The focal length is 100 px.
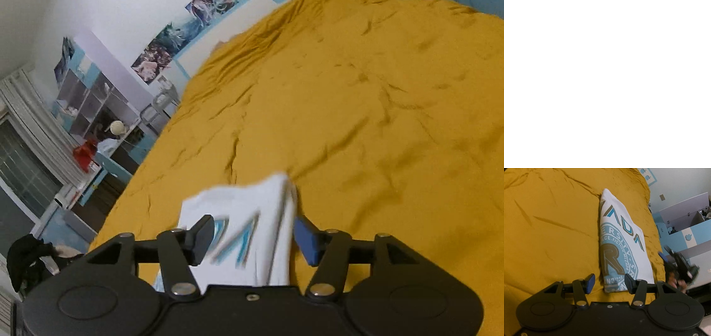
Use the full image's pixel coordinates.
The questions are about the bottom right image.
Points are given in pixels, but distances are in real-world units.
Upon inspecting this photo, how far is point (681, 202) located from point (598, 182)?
1.86 metres

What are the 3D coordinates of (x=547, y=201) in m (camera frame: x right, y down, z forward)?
(-0.134, -0.106, 0.148)

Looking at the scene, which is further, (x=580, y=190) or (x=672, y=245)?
(x=672, y=245)

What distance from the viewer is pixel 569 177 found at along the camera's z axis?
8.39 inches

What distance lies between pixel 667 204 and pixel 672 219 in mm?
411

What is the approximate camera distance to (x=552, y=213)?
15.5cm

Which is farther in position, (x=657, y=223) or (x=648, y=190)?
(x=657, y=223)

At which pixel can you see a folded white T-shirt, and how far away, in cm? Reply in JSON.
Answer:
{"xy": [620, 245], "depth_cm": 23.6}

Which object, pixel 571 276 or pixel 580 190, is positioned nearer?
pixel 571 276

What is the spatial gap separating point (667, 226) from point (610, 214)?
2157 mm

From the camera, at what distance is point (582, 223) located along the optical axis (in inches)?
8.29

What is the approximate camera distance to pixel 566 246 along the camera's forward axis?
16.2cm

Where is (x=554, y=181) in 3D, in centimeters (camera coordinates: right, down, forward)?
(-14.8, -18.5, 16.8)

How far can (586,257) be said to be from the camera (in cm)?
19.1

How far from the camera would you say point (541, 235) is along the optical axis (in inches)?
5.07

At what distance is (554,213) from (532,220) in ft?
0.17

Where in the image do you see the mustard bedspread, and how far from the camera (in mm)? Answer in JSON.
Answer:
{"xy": [549, 226], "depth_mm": 144}

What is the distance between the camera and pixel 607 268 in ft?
0.61

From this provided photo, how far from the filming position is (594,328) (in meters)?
0.04
